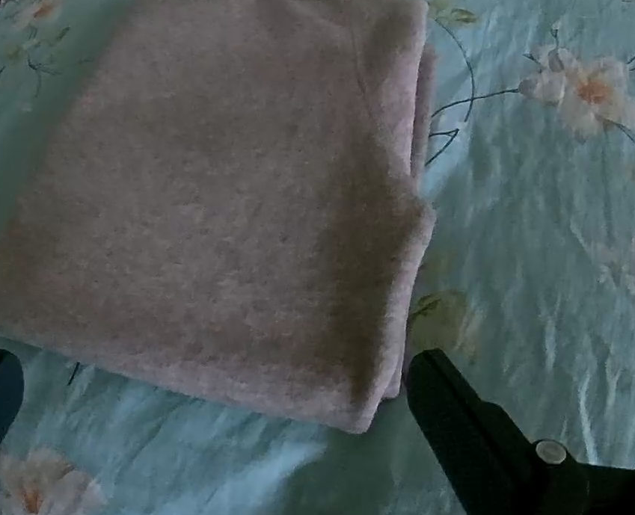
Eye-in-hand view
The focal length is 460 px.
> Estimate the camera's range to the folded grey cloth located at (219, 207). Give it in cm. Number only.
20.8
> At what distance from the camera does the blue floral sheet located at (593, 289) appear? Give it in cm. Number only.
19.3
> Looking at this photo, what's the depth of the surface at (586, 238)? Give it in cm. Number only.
21.1
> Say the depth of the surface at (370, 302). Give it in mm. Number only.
172
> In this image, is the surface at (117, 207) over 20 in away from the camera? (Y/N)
N
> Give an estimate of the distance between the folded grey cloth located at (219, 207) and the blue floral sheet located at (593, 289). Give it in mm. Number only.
184
